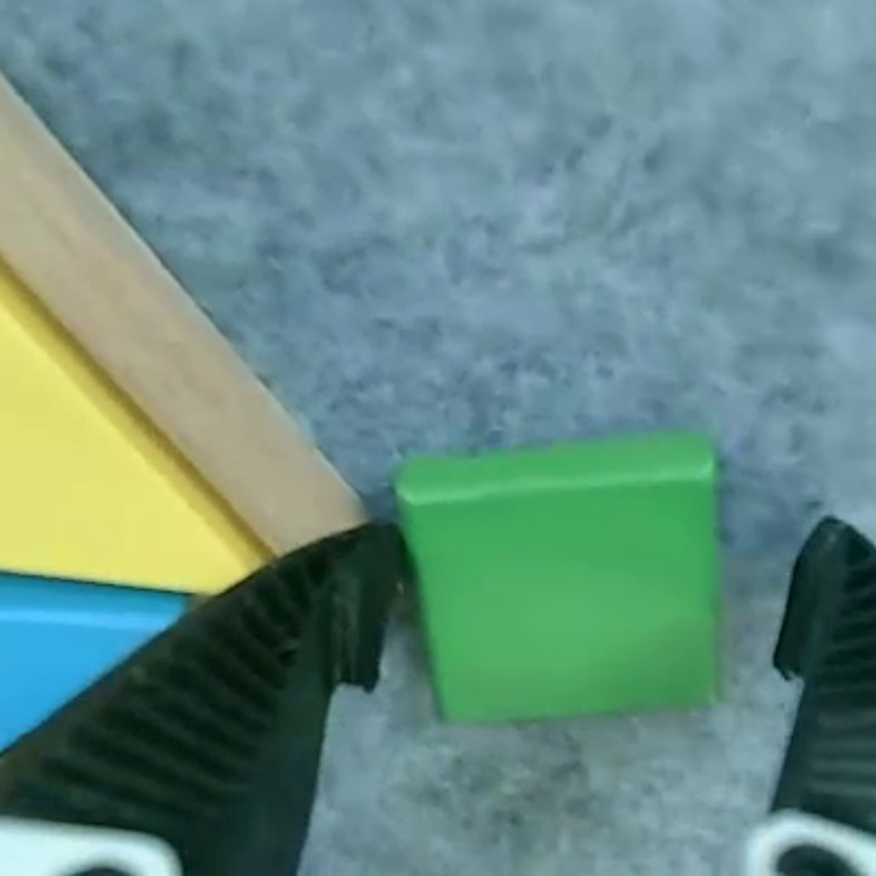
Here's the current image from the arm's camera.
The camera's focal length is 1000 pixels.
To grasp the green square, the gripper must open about 34 millimetres.
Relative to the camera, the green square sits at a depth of 116 millimetres.
